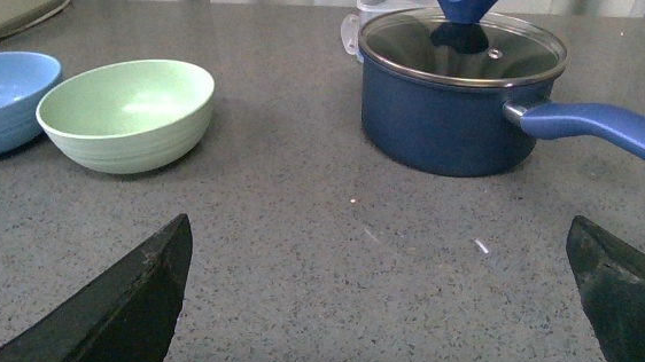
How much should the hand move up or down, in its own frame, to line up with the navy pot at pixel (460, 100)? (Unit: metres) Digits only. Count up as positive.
-0.078
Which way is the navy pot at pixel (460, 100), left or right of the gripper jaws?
right
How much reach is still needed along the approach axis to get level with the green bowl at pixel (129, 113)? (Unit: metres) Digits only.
0.296
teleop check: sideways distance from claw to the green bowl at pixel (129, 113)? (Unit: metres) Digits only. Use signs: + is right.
-0.200
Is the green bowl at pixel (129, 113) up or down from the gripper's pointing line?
down
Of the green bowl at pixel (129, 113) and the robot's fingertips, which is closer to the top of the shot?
the green bowl at pixel (129, 113)
